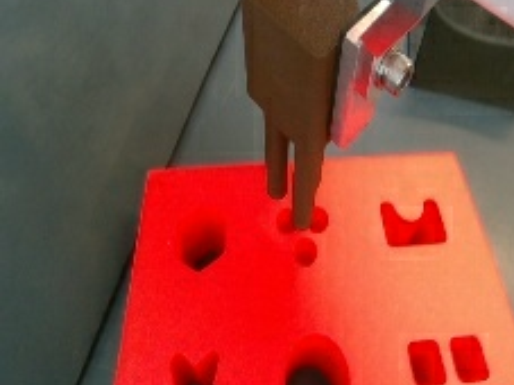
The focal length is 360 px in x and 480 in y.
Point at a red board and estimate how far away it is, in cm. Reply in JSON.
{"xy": [408, 315], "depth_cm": 20.9}
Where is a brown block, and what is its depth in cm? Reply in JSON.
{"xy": [297, 14], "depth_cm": 11.5}
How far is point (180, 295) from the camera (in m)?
0.211
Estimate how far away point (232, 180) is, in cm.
25.2
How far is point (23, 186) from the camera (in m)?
0.225
